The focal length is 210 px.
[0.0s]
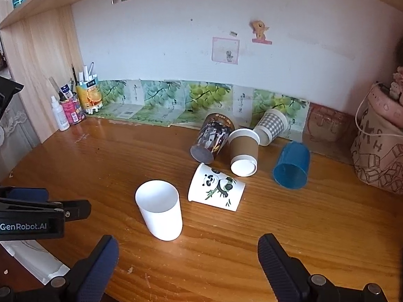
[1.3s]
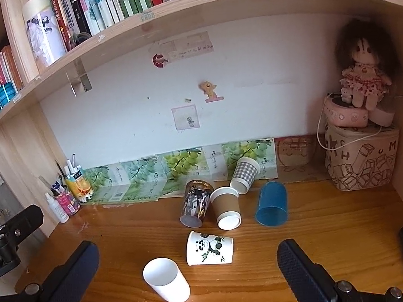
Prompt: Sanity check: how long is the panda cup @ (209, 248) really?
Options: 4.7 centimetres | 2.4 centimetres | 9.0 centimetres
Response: 9.0 centimetres

